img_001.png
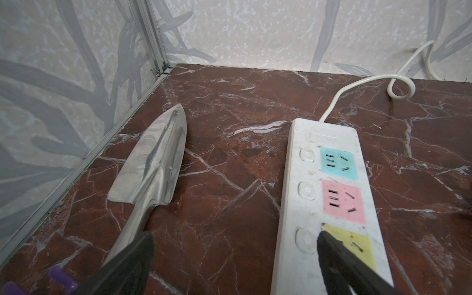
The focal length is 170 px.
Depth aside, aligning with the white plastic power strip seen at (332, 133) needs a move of 0.122 m right and 0.008 m up.
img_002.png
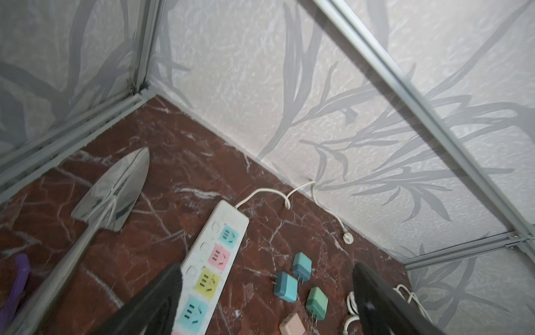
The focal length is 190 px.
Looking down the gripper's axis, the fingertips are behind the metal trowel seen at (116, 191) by 0.201 m.
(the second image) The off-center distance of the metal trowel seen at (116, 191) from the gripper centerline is 0.253 m left.
